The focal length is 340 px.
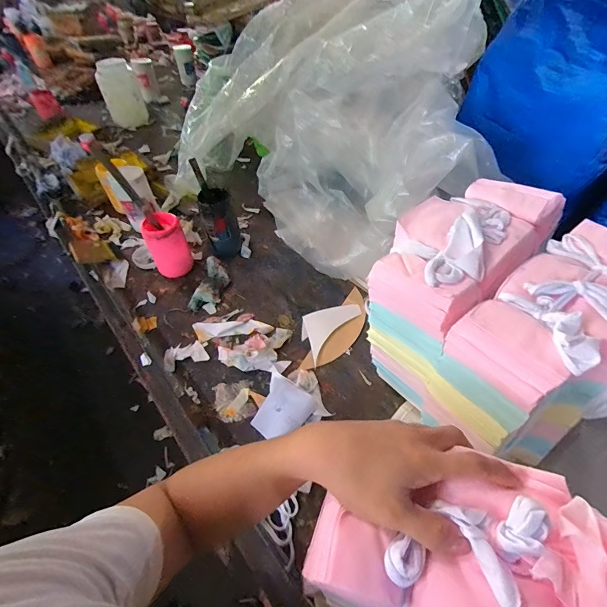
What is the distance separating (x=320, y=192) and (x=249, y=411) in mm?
613

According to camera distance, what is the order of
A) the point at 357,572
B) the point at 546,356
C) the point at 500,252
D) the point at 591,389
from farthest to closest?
1. the point at 500,252
2. the point at 591,389
3. the point at 546,356
4. the point at 357,572

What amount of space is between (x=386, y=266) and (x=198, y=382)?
1.498 ft

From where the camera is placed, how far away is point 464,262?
17.34 inches

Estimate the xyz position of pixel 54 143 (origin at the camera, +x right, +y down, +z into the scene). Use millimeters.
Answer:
(-991, -639, 1343)

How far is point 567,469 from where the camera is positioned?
57.4 cm

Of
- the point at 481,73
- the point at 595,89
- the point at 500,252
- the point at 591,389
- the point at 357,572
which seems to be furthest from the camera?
the point at 481,73

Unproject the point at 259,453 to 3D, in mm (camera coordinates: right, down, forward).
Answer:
(-42, 142, 320)

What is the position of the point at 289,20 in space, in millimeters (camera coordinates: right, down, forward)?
(-43, -905, 1076)

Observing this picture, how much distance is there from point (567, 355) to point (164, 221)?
80.5cm

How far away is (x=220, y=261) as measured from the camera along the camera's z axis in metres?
0.928

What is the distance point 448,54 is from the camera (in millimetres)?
785

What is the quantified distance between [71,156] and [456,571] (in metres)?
1.865

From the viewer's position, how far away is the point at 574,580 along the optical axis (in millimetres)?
218

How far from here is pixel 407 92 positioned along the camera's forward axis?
34.77 inches

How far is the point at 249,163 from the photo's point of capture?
1.357m

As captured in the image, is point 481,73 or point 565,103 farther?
point 481,73

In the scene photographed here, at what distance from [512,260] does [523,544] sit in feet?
1.212

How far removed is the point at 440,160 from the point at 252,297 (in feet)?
1.641

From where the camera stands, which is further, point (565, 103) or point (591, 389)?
point (565, 103)

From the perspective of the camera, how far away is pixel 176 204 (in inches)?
44.64

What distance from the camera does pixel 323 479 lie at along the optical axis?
265 mm

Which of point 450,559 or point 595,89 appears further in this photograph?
point 595,89
